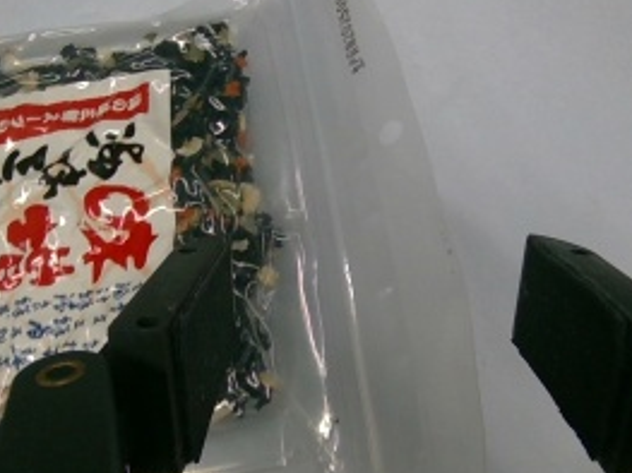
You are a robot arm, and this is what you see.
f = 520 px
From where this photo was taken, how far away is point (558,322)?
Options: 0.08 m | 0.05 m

0.08 m

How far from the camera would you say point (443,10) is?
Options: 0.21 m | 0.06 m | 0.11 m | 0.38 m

0.21 m

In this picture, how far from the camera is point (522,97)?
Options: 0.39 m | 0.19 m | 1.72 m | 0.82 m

0.19 m

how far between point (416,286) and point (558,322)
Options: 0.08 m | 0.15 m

0.08 m

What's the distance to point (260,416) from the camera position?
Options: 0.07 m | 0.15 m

0.15 m

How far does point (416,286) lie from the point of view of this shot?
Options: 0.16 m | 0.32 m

0.16 m

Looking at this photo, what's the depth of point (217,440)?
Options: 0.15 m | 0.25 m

0.15 m

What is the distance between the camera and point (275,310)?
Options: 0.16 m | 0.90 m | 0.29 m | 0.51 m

0.16 m

